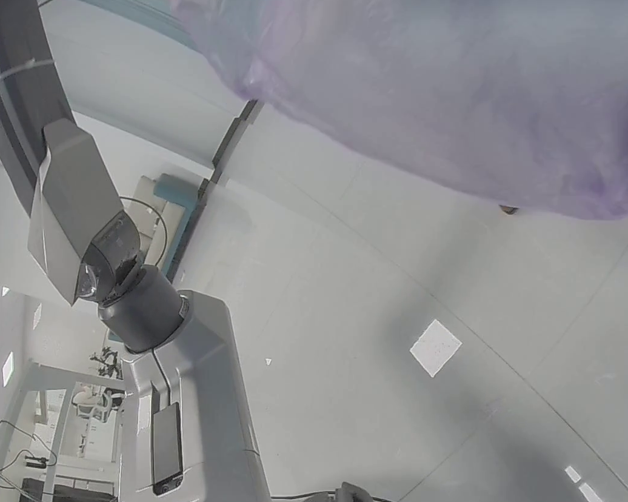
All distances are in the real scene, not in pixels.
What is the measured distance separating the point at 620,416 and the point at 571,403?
6.8 cm

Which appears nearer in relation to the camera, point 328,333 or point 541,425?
point 541,425

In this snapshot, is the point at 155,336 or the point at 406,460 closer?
the point at 155,336

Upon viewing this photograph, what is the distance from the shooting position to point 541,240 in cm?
43.4

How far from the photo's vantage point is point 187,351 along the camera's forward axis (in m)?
0.302

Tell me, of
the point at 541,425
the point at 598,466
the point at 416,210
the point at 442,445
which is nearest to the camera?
the point at 598,466

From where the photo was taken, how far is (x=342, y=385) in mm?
663

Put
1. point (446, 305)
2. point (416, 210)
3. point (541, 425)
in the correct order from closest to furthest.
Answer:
point (541, 425)
point (446, 305)
point (416, 210)

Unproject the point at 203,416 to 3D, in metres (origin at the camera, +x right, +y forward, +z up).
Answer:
(-0.102, 0.246, -0.142)

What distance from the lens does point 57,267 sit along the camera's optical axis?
258 millimetres

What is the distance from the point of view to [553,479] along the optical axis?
26.1cm

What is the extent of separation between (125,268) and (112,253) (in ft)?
0.087

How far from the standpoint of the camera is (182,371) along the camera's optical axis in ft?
0.952

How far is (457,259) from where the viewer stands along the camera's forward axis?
556 millimetres

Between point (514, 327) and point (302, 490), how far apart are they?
61.9cm

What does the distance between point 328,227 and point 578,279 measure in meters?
0.728

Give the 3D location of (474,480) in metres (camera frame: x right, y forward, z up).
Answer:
(0.239, 0.343, -0.328)

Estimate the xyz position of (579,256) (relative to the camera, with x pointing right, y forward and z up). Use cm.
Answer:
(38.4, 37.2, 1.5)

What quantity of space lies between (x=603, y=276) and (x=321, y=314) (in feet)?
2.163

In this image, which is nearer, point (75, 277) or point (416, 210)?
point (75, 277)

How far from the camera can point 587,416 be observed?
0.270m

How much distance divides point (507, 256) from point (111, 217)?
0.550 meters

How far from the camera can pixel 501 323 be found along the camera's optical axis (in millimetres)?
432
